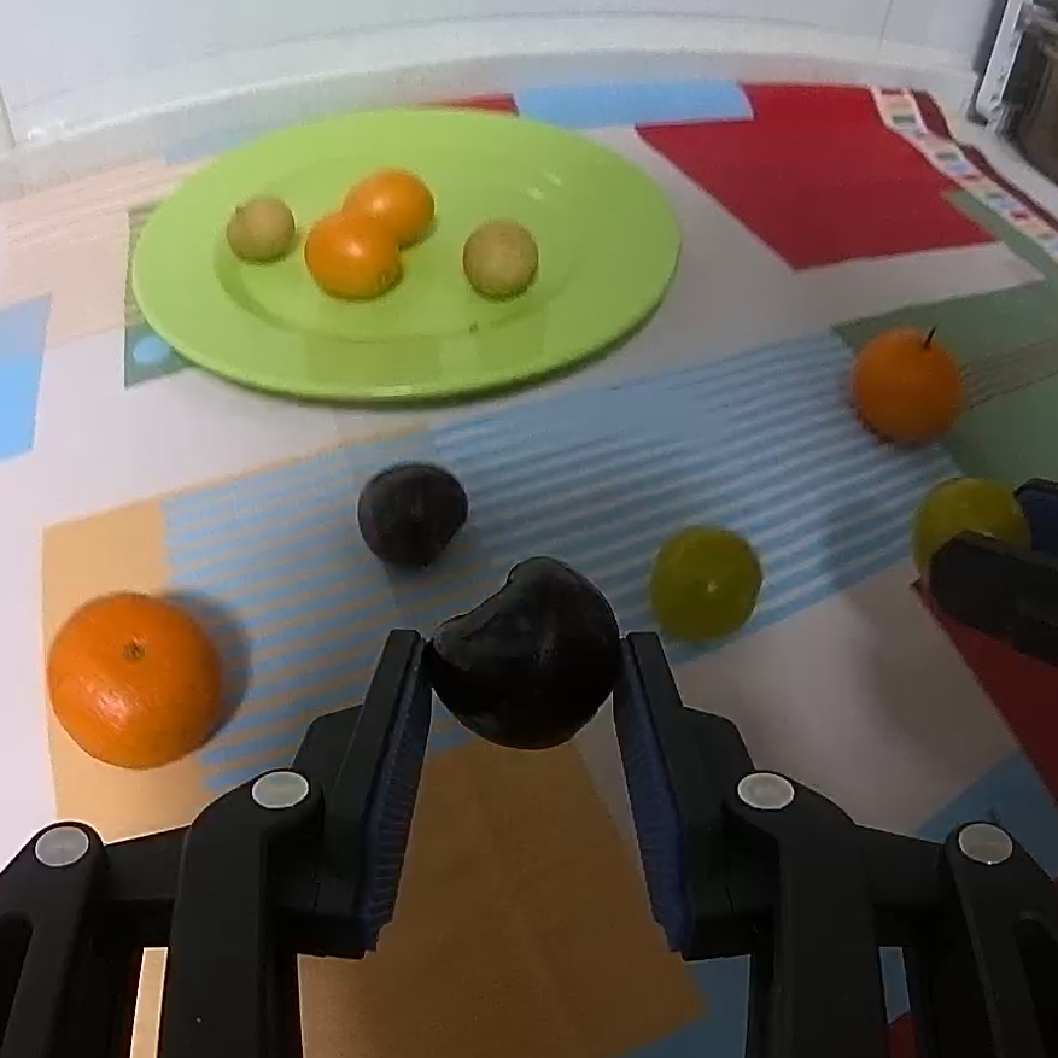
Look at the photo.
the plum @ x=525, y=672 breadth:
3.0cm
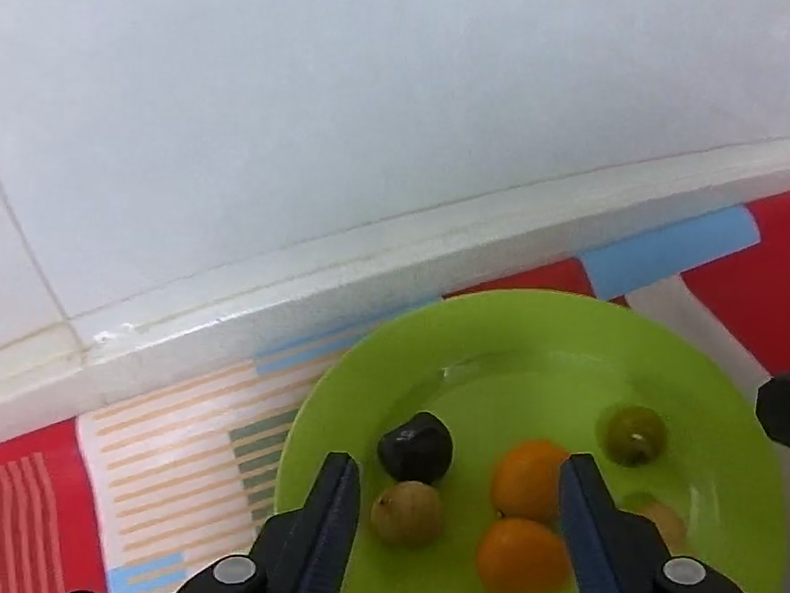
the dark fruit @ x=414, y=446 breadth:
3.0cm
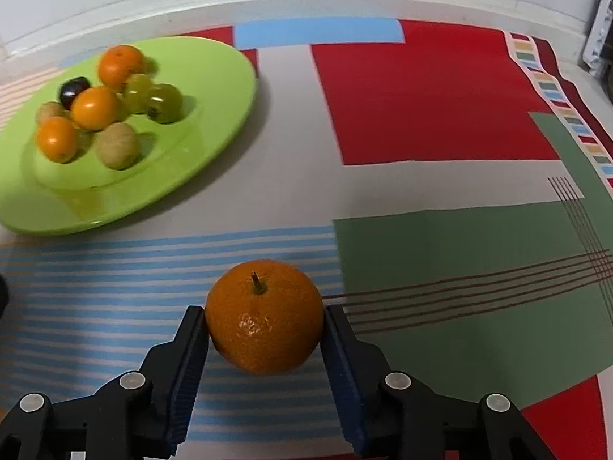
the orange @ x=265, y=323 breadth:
3.8cm
